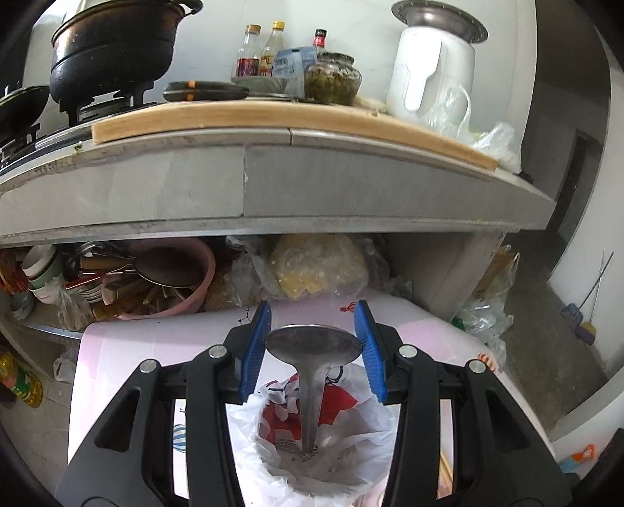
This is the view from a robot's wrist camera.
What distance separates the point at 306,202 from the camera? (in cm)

18.8 centimeters

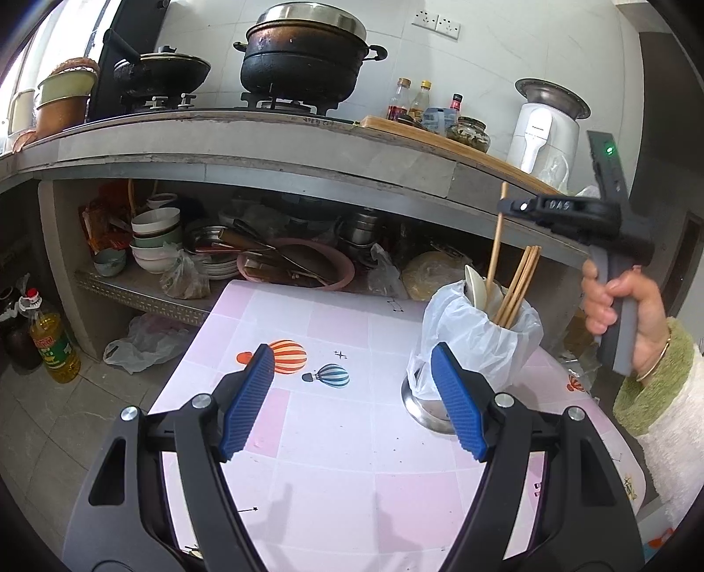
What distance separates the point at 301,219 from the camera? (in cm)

77.7 centimeters

